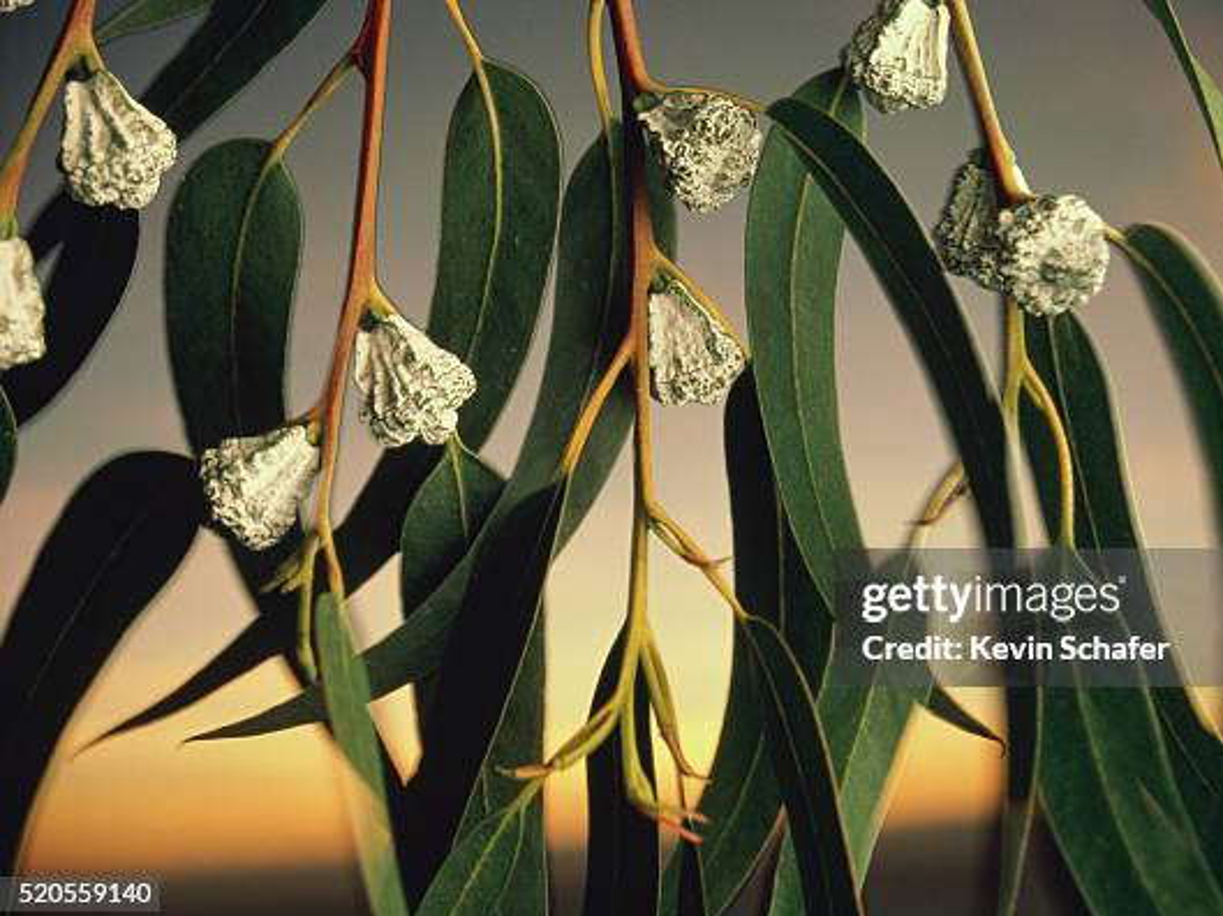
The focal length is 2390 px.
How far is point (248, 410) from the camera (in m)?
0.45
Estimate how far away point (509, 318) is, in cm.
43.8
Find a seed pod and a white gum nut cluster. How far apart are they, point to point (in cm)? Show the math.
Seed pod: at (112, 144), depth ≈ 42.8 cm
White gum nut cluster: at (1023, 244), depth ≈ 37.8 cm
Offset across the image ≈ 15.8 cm
Depth offset = 42.8 - 37.8 = 5.0 cm
Straight-line distance = √(offset across the image² + depth offset²) = √(15.8² + 5.0²) = 16.6 cm
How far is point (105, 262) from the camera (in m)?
0.46
